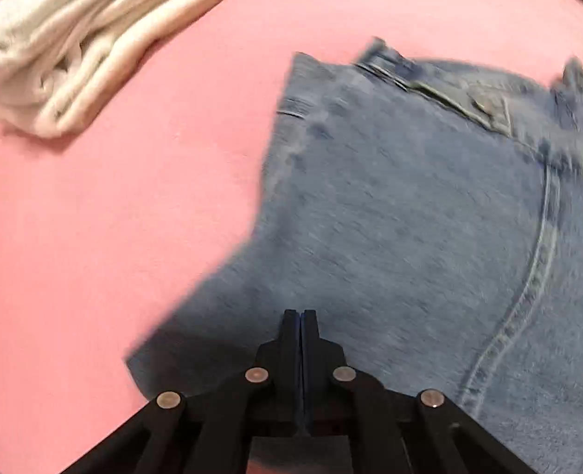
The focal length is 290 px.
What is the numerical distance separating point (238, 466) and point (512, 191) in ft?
0.64

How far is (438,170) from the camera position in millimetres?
149

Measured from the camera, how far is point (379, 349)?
12.8cm

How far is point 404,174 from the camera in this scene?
150 mm

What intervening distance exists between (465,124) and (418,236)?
93 millimetres

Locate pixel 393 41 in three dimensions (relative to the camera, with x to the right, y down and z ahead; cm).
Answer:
(8.9, -17.7, 20.1)

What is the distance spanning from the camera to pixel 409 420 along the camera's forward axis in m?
0.06

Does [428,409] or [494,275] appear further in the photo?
[494,275]

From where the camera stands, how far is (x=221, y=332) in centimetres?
13.9

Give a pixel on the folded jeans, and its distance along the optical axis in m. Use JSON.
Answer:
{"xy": [422, 234], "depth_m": 0.141}

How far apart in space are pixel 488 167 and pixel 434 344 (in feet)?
0.38

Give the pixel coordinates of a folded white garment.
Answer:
(88, 39)

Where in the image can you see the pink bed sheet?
(74,248)

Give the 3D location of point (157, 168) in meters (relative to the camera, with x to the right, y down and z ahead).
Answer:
(-0.093, -0.048, 0.180)

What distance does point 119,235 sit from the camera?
17.0cm

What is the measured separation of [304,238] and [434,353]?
9.1cm

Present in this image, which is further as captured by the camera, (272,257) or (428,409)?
(272,257)

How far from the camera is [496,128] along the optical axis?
15.3 cm

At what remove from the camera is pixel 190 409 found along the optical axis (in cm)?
6.8
